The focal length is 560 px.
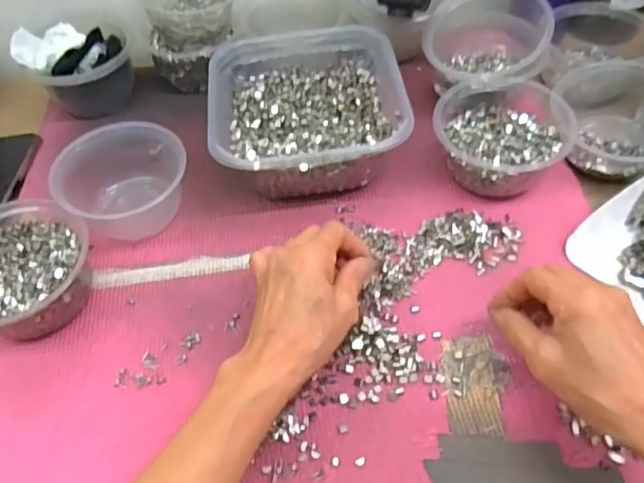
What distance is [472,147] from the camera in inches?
19.07

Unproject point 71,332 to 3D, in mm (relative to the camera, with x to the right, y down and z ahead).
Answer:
(-202, 73, 448)

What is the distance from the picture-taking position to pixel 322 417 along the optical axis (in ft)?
1.30

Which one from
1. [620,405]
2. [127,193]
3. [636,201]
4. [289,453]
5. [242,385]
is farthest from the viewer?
[127,193]

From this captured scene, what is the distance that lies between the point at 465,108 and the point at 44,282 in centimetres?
39.5

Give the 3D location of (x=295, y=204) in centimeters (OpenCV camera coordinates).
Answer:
(-2.5, -3.5, 51.7)

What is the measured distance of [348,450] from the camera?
0.38 meters

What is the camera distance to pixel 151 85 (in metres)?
0.63

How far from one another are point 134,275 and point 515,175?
33.4cm

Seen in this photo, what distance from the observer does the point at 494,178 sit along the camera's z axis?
471mm

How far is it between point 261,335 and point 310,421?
3.18 inches

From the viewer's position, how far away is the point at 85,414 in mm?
408

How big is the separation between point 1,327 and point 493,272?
380mm

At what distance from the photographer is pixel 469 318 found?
0.44 metres

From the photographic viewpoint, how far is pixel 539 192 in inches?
19.90

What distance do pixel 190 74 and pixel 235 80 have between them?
3.11 inches

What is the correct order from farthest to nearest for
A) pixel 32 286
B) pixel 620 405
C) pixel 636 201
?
pixel 636 201 > pixel 32 286 > pixel 620 405

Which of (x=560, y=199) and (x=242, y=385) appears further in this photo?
(x=560, y=199)

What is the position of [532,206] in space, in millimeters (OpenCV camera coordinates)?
(188, -31, 497)

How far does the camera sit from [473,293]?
17.65 inches

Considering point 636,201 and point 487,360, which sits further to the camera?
point 636,201

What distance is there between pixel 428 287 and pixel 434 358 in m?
0.06

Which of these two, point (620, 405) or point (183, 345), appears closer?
point (620, 405)
